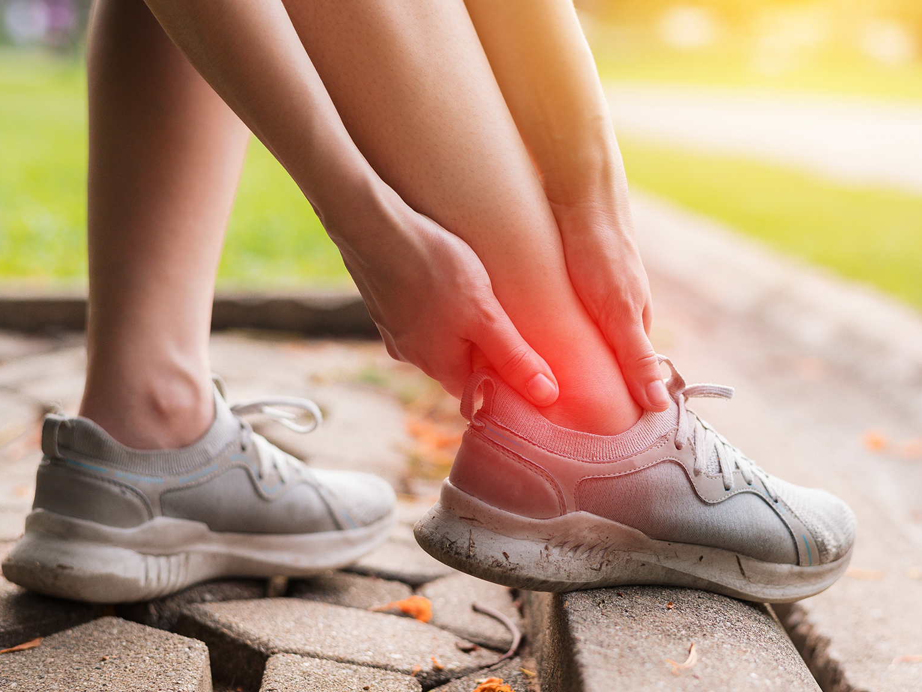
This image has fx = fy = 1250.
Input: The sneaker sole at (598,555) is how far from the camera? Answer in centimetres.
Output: 75.2 cm
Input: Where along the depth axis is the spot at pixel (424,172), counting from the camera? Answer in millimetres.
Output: 716 mm
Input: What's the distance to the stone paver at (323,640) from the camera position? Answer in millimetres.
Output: 804 mm
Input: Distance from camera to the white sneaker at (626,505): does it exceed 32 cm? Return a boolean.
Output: True
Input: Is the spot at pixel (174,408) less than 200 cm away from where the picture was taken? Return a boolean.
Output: True
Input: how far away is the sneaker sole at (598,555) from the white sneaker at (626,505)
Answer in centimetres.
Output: 3.5 cm
